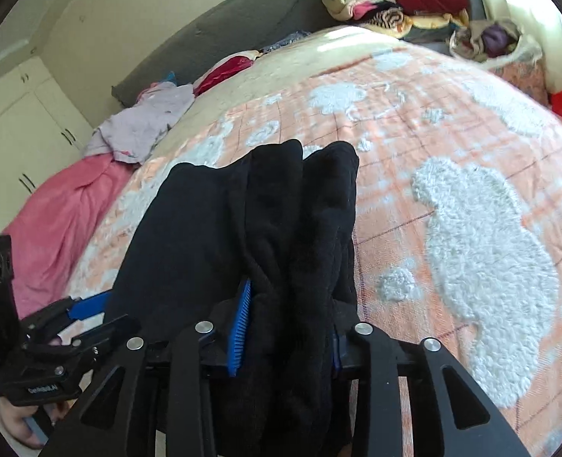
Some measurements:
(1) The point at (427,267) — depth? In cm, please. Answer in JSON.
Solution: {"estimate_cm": 11}
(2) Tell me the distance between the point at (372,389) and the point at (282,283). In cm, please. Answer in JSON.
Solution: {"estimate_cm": 7}
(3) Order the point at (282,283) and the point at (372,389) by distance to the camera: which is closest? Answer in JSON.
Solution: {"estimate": "point at (372,389)"}
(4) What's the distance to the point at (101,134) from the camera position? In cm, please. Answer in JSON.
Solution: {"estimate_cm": 71}
